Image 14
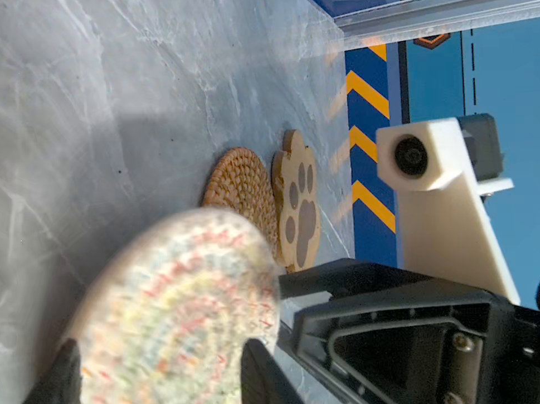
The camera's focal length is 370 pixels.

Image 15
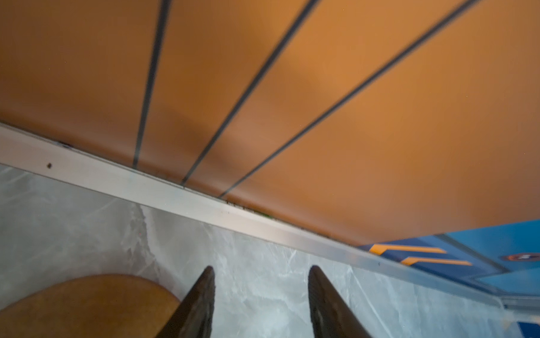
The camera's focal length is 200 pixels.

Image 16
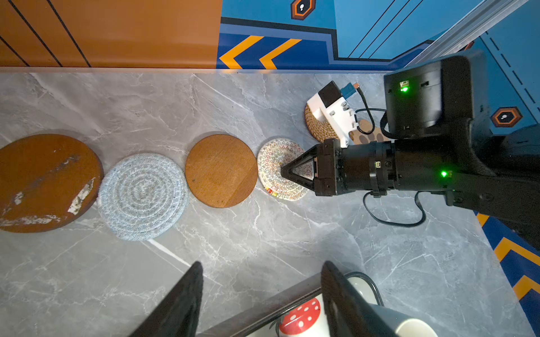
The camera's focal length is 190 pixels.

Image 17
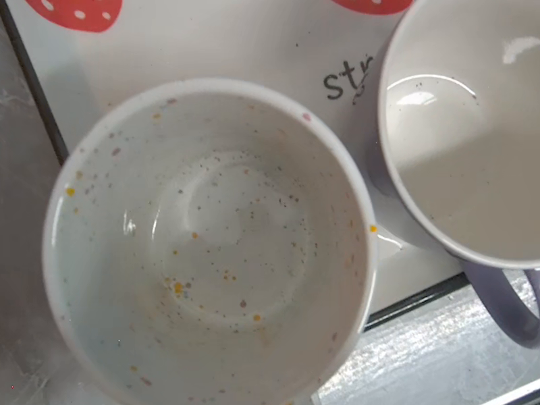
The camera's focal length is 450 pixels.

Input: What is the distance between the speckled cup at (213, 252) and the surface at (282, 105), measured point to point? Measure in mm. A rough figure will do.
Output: 100
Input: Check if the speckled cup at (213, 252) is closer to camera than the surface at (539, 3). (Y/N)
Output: N
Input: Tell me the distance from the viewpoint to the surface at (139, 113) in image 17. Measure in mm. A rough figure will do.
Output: 125
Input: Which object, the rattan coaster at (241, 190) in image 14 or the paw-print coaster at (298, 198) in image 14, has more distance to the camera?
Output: paw-print coaster
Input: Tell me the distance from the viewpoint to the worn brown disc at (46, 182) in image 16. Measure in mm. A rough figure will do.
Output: 219
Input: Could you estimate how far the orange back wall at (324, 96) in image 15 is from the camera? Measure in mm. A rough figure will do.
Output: 87
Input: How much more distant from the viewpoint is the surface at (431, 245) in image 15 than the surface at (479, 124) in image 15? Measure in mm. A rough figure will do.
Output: 153
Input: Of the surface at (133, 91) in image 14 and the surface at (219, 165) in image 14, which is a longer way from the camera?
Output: surface at (219, 165) in image 14
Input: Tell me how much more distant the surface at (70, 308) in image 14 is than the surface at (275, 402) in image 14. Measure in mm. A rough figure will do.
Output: 38
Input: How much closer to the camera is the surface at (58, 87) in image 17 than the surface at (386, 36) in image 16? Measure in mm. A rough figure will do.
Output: 231
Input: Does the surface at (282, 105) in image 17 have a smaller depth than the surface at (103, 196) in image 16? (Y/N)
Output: Y
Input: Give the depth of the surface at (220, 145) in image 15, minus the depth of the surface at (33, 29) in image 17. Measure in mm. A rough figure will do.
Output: -87
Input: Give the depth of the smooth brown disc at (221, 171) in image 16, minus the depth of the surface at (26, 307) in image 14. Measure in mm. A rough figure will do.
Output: 186
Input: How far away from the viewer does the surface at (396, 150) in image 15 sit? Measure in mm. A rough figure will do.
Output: 112
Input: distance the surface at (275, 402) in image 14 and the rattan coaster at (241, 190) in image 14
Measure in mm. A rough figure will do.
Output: 161
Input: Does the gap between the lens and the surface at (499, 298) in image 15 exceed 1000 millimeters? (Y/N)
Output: N
